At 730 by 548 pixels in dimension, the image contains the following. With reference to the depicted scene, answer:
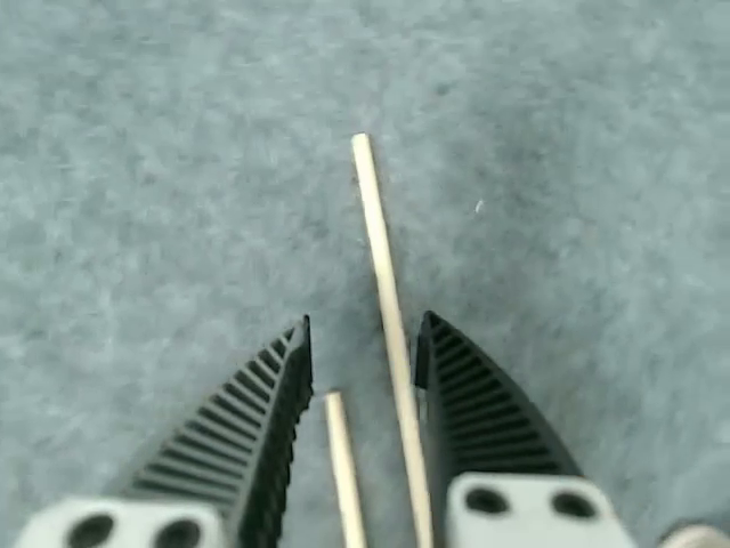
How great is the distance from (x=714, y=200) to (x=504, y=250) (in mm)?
85

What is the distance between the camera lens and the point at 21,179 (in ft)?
0.514

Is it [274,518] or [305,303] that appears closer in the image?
[274,518]

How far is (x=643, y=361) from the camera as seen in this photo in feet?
0.591

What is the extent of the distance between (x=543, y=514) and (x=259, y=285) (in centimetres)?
11.4

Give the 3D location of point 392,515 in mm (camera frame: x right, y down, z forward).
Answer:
(9, 77, 167)

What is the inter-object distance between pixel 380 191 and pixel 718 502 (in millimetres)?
164

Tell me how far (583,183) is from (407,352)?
8.8 centimetres

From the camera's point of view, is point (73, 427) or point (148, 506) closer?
point (148, 506)

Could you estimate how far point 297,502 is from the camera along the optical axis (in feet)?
0.535

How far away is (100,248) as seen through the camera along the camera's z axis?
158mm

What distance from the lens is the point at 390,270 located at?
0.554 ft

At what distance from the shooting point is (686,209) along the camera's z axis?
0.624 feet

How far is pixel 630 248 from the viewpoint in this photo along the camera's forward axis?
0.186 metres

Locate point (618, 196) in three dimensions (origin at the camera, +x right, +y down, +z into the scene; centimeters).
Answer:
(9.2, -2.9, 18.7)

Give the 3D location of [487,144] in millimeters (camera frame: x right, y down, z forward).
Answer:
(43, -46, 179)

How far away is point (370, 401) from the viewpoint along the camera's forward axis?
6.59 inches

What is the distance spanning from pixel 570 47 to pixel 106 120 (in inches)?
6.29

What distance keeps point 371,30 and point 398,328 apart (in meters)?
0.099

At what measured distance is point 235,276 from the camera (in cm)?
16.3

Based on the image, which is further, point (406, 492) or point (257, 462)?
point (406, 492)
